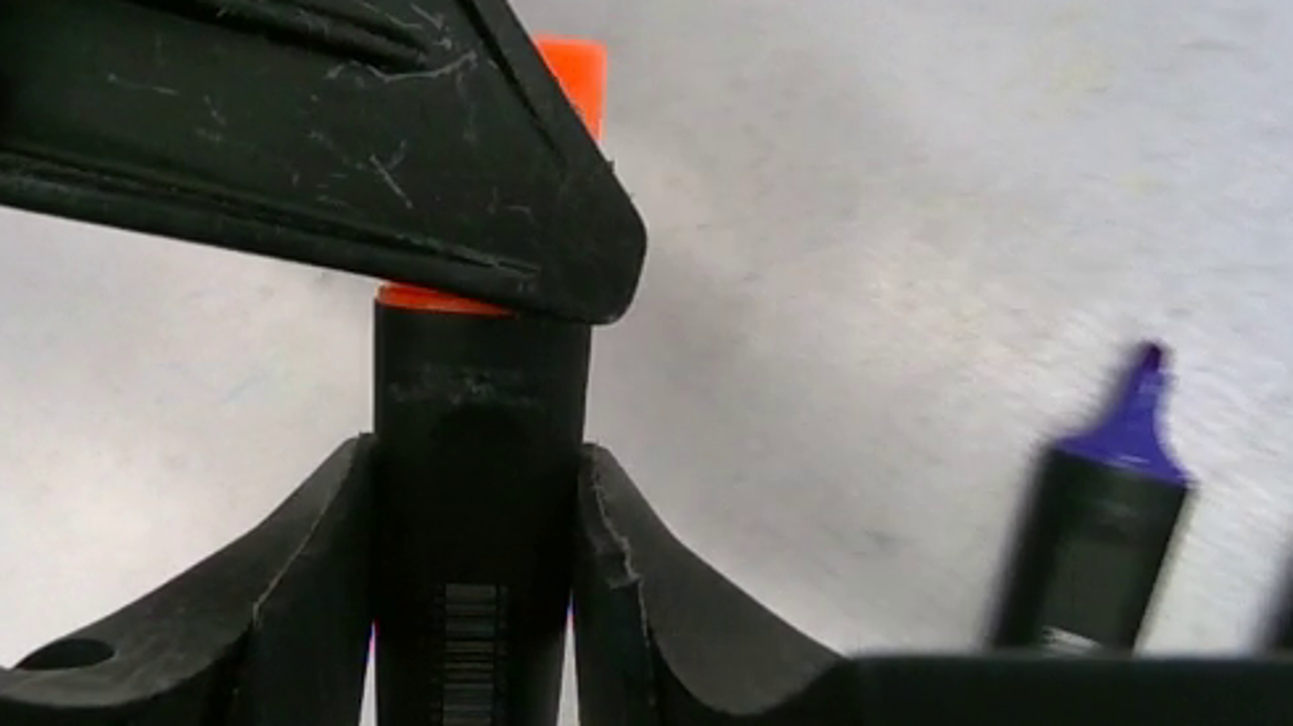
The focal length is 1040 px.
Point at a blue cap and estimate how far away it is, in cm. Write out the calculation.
Pixel: (1122, 439)
Endpoints: (1121, 469), (1154, 344)
Apparent size = √((1154 − 1121)² + (469 − 344)²) = 129 px
True size ≈ 2.7 cm
Distance from the camera = focal length × true size ÷ apparent size = 1040 × 2.7 ÷ 129 = 21.8 cm
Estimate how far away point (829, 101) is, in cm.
24.4
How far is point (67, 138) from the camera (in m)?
0.10
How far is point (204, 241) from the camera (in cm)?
10.8
